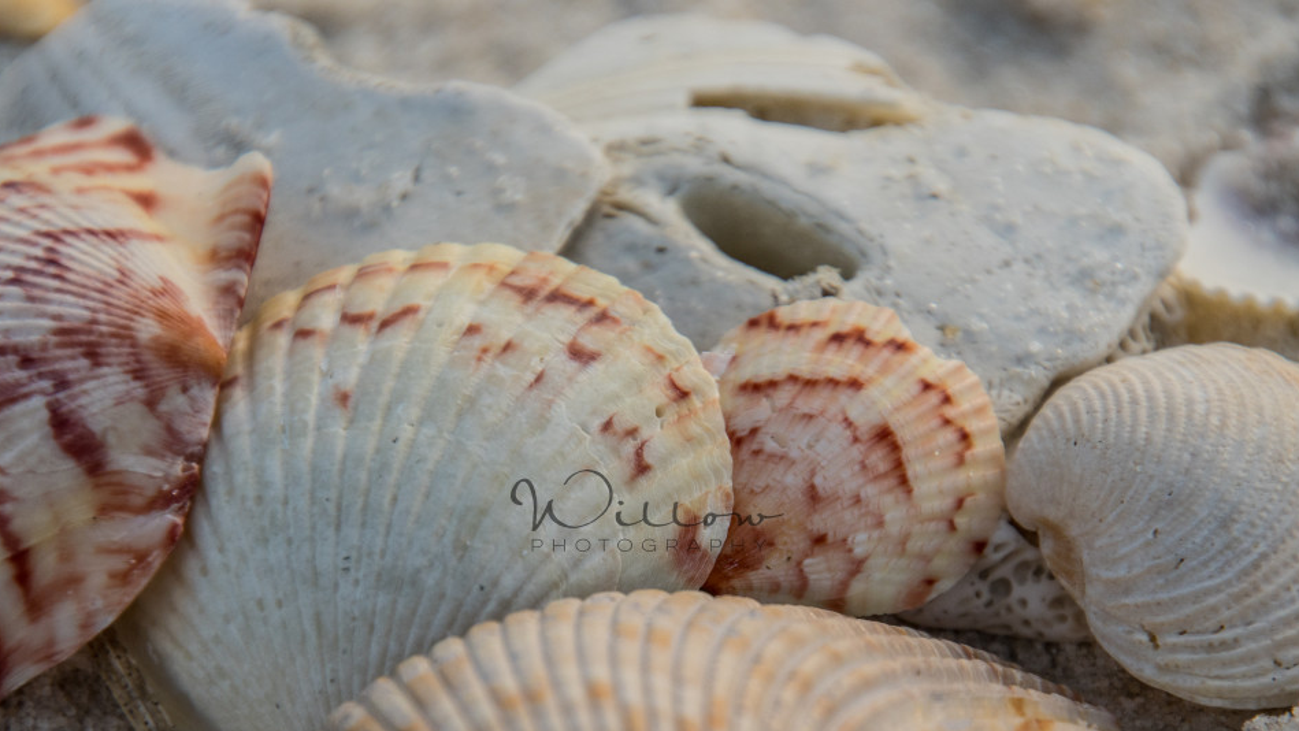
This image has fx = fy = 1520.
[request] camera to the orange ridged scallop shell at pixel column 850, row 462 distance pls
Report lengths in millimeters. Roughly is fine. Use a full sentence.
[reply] Relative to the camera, the orange ridged scallop shell at pixel column 850, row 462 sits at a depth of 108 mm.
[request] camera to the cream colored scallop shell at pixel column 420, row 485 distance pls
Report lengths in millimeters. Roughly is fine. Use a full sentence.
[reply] Relative to the camera, the cream colored scallop shell at pixel column 420, row 485 sits at a depth of 99 mm.
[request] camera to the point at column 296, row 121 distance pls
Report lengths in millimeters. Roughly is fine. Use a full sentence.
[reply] Relative to the camera, the point at column 296, row 121 sits at a depth of 124 mm.
